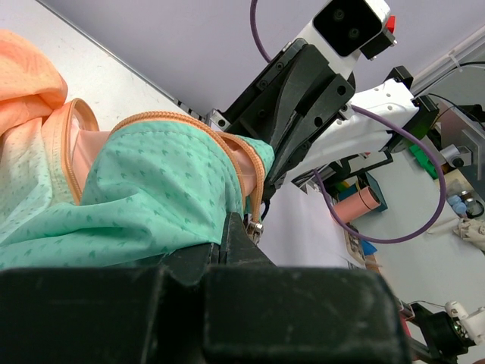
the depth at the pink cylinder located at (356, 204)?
Approx. 86.3 centimetres
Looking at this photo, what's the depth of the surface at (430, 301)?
Approx. 192.2 centimetres
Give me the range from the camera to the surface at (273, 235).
Approx. 62.4 centimetres
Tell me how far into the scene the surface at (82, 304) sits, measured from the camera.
Approx. 3.2 centimetres
